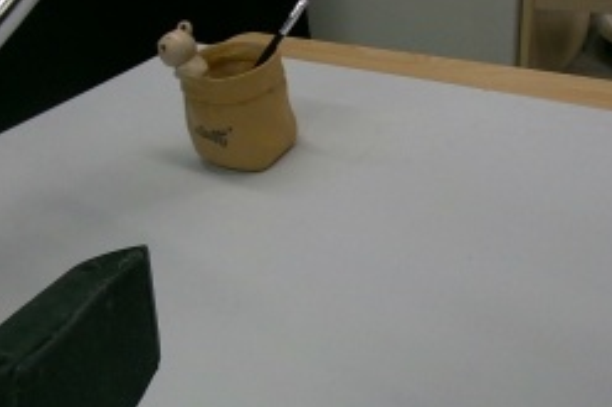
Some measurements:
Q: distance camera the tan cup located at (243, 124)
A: roughly 0.383 m
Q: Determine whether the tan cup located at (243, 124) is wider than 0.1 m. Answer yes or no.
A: no
